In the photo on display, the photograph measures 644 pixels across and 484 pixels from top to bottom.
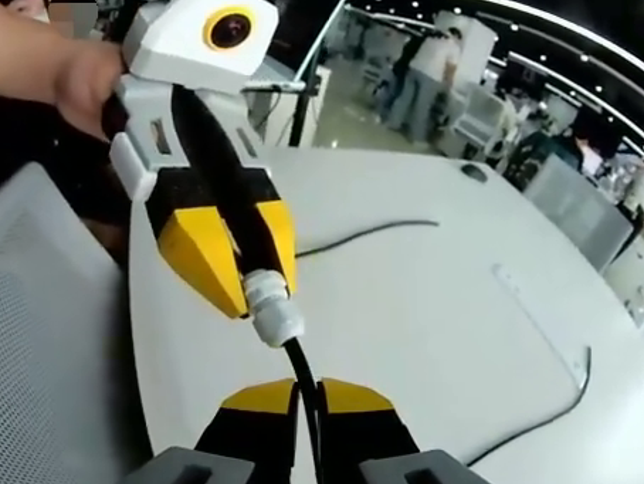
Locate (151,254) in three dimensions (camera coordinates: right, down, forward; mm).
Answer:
(-213, 17, 333)

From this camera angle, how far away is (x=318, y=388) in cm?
10.3

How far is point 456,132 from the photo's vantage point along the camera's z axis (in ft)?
8.917

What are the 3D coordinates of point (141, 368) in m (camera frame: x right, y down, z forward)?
(-0.168, 0.122, 0.229)

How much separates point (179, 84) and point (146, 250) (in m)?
0.272

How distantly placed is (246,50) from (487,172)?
111.0 cm

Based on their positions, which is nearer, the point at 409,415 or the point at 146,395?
the point at 146,395

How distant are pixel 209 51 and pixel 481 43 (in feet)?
19.255

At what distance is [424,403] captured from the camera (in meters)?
0.280

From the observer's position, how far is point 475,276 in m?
0.479

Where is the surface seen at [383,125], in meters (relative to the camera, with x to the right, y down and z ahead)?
(0.813, -1.483, 3.601)

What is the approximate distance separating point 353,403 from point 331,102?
13.636 feet

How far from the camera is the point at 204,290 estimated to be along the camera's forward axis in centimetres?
10.9

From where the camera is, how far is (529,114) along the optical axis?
2.767 metres

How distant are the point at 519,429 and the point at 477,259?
0.330 metres

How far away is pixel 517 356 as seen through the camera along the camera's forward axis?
358 millimetres

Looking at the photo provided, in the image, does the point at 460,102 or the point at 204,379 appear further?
the point at 460,102

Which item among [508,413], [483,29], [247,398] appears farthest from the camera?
[483,29]

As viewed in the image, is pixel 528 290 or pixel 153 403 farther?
pixel 528 290

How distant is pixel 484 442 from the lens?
249 millimetres

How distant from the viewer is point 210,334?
0.282 metres

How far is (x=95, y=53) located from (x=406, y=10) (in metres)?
6.073

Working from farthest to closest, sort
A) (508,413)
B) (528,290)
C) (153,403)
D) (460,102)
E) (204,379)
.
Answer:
1. (460,102)
2. (528,290)
3. (508,413)
4. (204,379)
5. (153,403)
